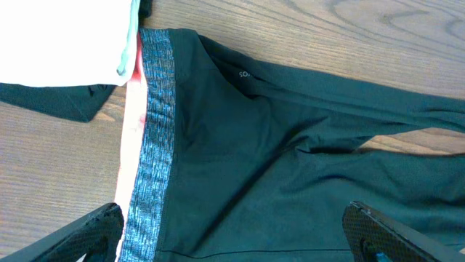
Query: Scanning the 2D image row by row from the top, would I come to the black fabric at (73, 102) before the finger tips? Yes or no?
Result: Yes.
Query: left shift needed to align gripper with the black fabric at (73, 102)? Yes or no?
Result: Yes.
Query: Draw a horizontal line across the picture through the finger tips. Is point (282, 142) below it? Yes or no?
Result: No.
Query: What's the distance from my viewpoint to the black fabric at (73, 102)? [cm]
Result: 27.6 centimeters.
